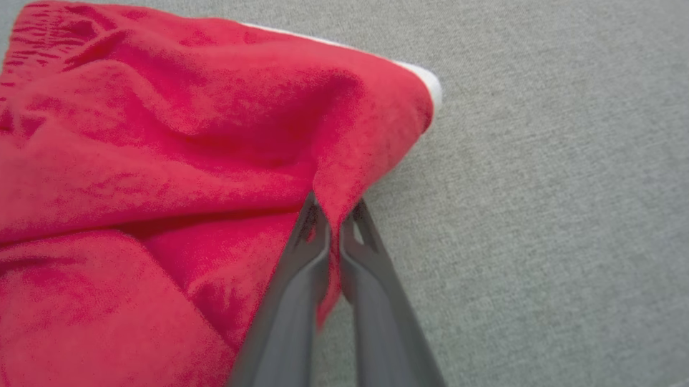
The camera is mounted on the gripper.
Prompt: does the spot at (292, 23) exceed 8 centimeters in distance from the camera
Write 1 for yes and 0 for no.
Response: 1

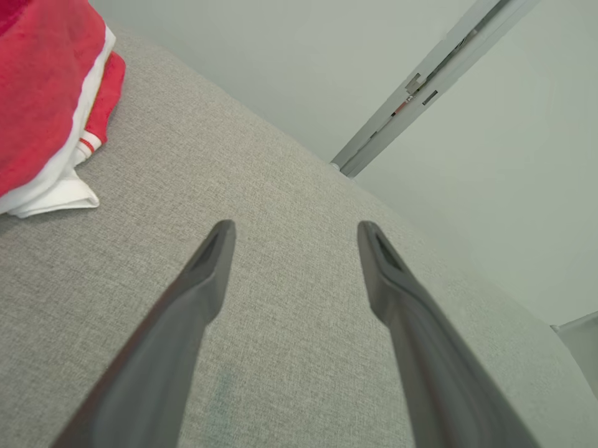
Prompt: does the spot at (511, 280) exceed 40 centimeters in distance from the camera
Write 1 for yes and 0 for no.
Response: 1

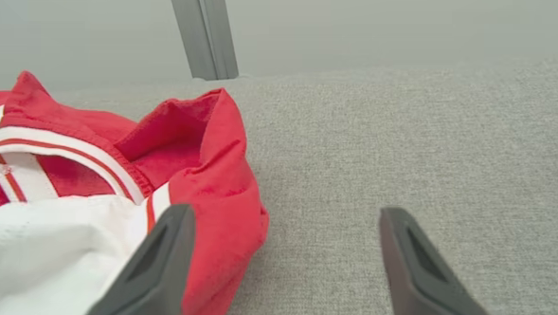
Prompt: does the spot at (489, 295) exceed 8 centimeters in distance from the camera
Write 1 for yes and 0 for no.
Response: 1

